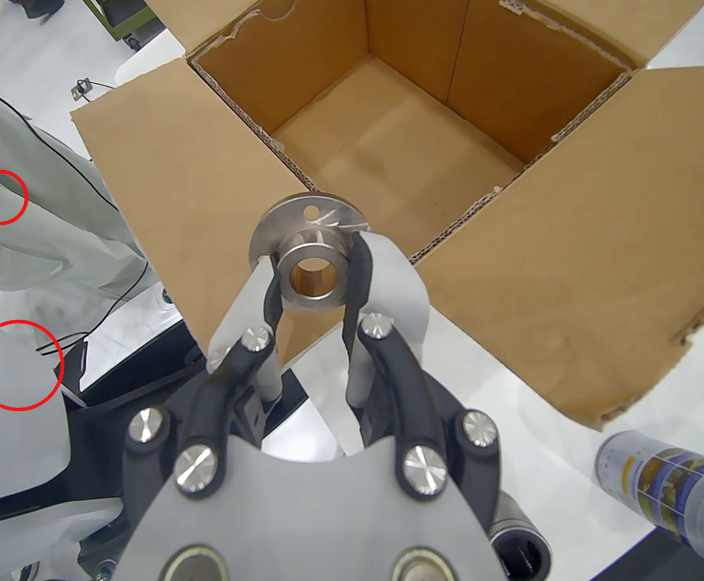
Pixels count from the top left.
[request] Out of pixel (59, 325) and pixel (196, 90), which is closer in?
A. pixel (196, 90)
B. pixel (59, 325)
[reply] A.
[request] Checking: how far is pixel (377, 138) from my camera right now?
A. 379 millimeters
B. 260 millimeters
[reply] A.
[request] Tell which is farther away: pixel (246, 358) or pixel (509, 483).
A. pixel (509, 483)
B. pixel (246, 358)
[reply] A.
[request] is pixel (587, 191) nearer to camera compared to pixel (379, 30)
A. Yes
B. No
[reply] A.
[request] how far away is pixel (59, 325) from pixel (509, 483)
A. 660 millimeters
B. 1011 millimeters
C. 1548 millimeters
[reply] C.
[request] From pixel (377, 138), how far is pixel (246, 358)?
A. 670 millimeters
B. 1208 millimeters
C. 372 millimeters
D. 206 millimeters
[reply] C.
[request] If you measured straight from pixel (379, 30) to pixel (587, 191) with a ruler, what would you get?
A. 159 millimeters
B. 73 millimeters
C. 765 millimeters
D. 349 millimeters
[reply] D.
